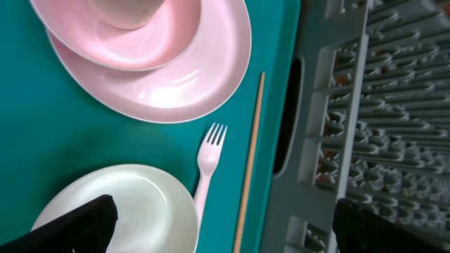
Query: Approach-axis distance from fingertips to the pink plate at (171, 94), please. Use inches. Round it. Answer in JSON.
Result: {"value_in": 6}
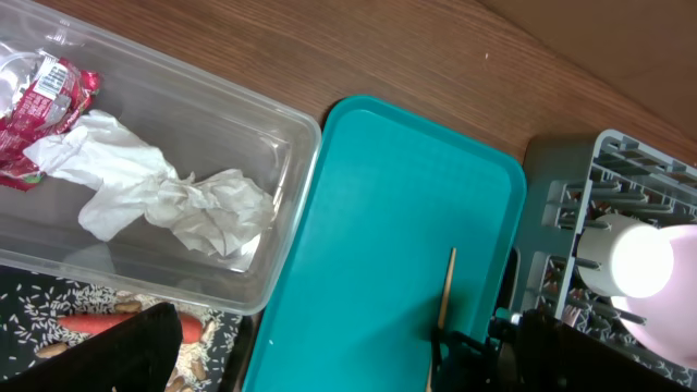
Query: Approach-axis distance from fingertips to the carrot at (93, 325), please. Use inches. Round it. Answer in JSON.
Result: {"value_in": 7}
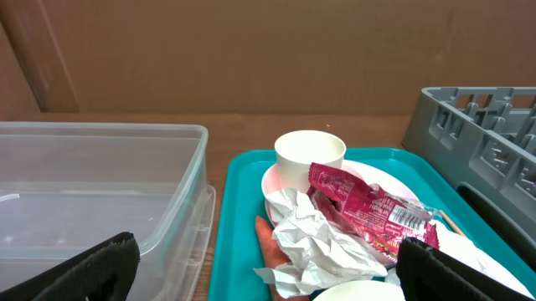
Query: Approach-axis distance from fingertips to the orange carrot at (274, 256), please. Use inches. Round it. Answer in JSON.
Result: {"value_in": 5}
